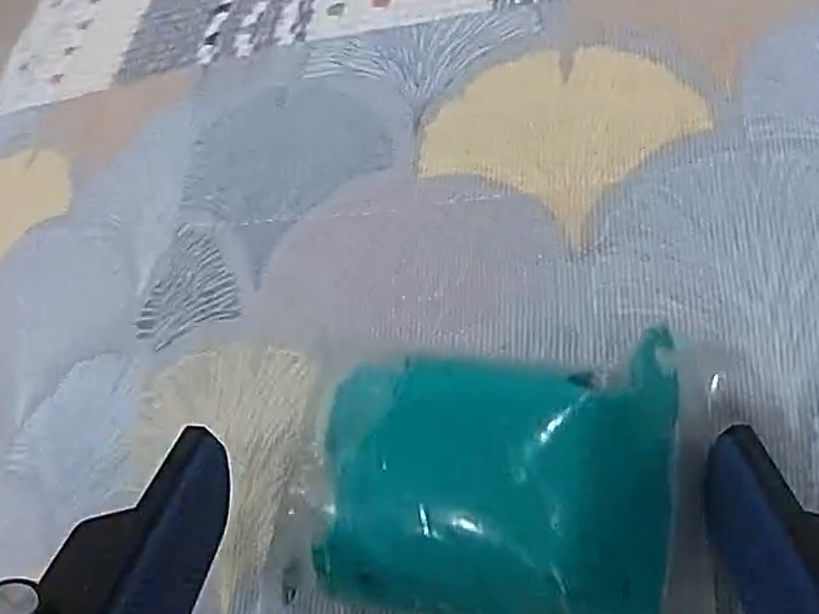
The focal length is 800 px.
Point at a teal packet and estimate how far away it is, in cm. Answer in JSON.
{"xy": [506, 495], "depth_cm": 10.0}
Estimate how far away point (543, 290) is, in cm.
14.0
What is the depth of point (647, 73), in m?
0.158
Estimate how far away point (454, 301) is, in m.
0.144
